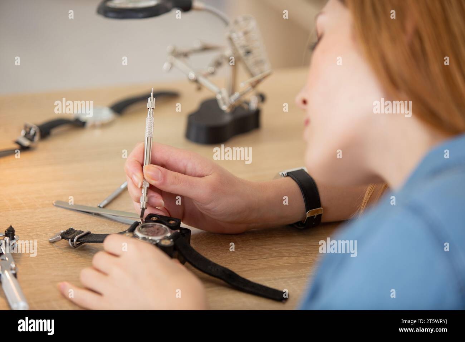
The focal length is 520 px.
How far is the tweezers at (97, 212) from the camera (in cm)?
87.2
